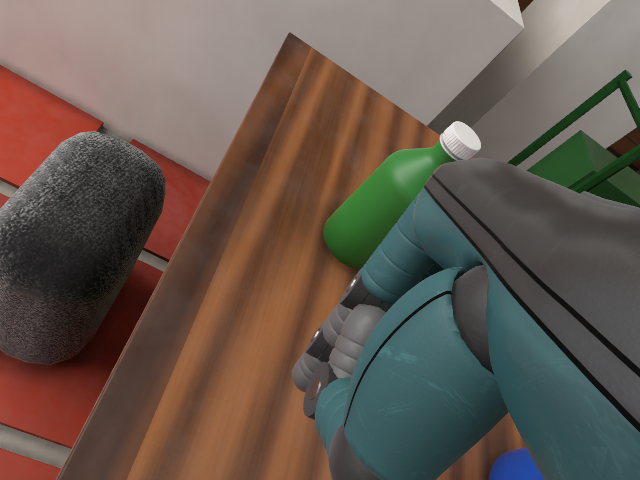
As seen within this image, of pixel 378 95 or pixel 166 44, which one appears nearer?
pixel 378 95

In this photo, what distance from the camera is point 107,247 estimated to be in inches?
30.22

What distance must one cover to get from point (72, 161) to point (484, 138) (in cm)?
144.3

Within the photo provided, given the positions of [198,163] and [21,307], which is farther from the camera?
[198,163]

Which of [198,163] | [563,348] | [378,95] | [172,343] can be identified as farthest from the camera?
[198,163]

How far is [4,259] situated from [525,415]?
31.79 inches

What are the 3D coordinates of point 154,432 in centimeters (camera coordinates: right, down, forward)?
(-11.3, 13.1, 32.4)

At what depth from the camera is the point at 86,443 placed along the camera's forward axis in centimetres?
30.1

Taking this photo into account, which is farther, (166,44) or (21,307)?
(166,44)

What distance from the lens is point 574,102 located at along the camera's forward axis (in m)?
1.618

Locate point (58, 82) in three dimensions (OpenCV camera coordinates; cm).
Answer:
(-73.2, -44.1, 133.4)

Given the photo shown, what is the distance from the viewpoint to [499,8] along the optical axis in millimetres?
987

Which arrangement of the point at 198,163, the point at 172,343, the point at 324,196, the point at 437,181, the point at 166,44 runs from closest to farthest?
the point at 437,181 → the point at 172,343 → the point at 324,196 → the point at 166,44 → the point at 198,163

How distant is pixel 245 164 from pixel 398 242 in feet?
1.252

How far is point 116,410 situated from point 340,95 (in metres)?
0.505

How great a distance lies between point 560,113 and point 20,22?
1.665 metres

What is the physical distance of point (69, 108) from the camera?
4.498 ft

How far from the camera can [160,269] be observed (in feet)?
4.204

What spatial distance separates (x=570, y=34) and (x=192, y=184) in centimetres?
125.6

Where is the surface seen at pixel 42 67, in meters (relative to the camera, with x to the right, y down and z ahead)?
(-0.761, -0.473, 1.306)

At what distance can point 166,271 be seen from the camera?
39.1 centimetres

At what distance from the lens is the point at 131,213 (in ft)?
2.707

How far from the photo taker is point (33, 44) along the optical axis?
4.127 ft
